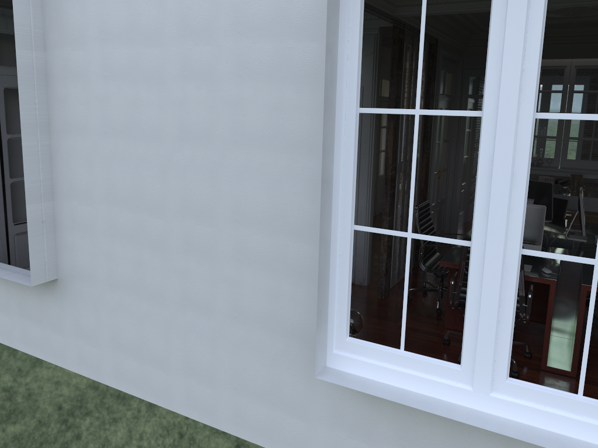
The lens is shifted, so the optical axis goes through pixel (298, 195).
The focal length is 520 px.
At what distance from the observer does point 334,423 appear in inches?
109

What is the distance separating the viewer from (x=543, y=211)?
4.19m

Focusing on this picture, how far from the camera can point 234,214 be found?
114 inches

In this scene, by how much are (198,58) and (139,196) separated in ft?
3.16

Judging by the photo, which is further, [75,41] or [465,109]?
[465,109]

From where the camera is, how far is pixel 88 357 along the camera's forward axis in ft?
12.2

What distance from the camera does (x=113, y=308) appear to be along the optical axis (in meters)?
3.50

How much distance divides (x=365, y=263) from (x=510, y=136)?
384cm

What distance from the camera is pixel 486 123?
6.82 feet

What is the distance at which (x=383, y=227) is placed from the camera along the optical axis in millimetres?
5264

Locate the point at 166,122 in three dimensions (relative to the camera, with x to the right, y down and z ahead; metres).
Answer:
(-0.78, -0.43, 3.05)

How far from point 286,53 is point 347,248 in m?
1.02

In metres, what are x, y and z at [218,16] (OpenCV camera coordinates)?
(-0.43, -0.96, 2.77)

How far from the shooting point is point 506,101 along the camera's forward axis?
6.62 feet

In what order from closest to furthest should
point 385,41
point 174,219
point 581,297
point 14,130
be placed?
point 174,219 → point 581,297 → point 14,130 → point 385,41

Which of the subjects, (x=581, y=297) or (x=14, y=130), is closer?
(x=581, y=297)

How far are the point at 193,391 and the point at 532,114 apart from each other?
2.53 metres

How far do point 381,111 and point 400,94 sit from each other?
2.99 m

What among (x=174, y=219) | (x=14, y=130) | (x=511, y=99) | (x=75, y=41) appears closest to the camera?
(x=511, y=99)

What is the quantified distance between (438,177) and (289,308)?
476cm

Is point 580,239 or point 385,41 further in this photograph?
point 385,41

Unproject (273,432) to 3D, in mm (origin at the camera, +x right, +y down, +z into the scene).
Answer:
(-150, 1371, 2983)

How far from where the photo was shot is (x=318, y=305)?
243 centimetres
